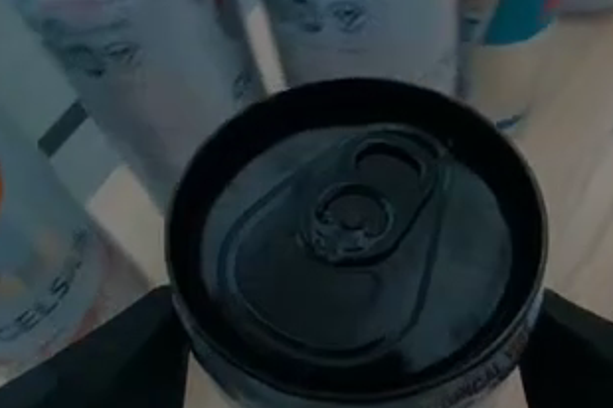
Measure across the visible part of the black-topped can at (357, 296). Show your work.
Actual size ≈ 5.3 cm
Endpoints: (177, 192), (503, 381)
Size in pixels = √((503 - 177)² + (381 - 192)²) = 377 px
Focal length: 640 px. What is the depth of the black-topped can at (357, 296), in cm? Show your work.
Distance from the camera = focal length · actual size / size in pixels = 640 · 5.3 / 377 = 9.0 cm
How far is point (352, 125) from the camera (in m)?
0.101
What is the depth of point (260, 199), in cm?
9.5
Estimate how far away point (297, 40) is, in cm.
17.1
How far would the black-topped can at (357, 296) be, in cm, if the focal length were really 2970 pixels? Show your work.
Distance from the camera = focal length · actual size / size in pixels = 2970 · 5.3 / 377 = 41.8 cm
